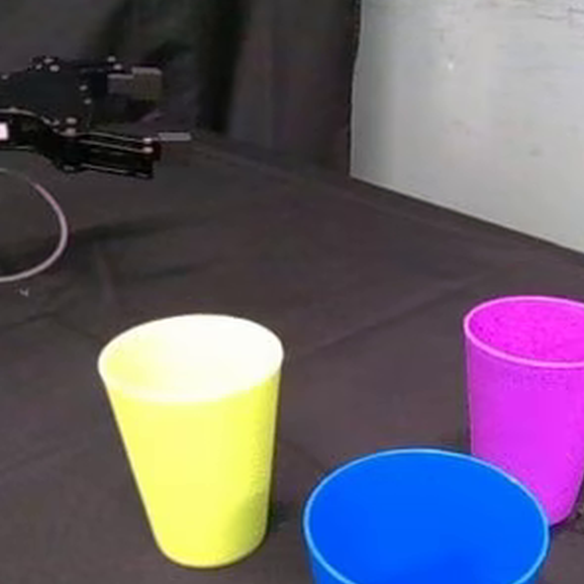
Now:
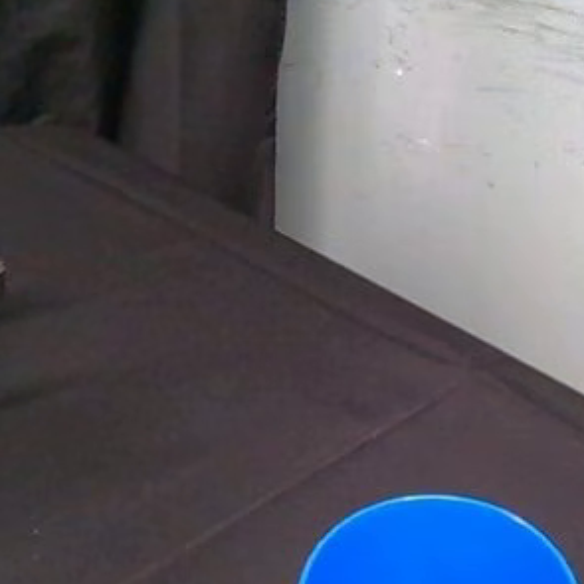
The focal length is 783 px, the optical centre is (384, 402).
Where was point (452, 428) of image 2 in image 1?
[520, 284]
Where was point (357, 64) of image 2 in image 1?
[414, 64]
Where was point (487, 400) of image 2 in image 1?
[547, 269]
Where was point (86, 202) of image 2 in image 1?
[202, 165]
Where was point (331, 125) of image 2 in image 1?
[392, 120]
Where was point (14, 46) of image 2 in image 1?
[135, 54]
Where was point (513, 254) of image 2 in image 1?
[557, 211]
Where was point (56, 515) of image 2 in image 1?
hidden
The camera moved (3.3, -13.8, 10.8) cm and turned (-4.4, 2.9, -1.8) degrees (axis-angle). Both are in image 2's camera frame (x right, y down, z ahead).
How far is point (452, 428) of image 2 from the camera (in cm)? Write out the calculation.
Match in image 1: (520, 284)
Lens distortion: small
Corrected for the turn = (520, 284) rotated by (4.4, -2.9, 1.8) degrees = (486, 227)
Disparity in y = 227 - 428 = -201 px
Pixels from centre = 227 - 402 = -175 px
Depth = (focal length * move down - pixels from centre * move ahead) / disparity = (783 * (-13.8) - (-175) * 10.8) / (-201) = (-10805.4 - (-1890)) / (-201) = -8915.4 / (-201) = 44.4 cm
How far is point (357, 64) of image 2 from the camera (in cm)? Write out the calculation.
Match in image 1: (414, 64)
Lens distortion: small
Corrected for the turn = (414, 64) rotated by (4.4, -2.9, 1.8) degrees = (387, -9)
Disparity in y = -9 - 64 = -73 px
Pixels from centre = -9 - 402 = -411 px
Depth = (focal length * move down - pixels from centre * move ahead) / disparity = (783 * (-13.8) - (-411) * 10.8) / (-73) = (-10805.4 - (-4438.8)) / (-73) = -6366.6 / (-73) = 87.2 cm
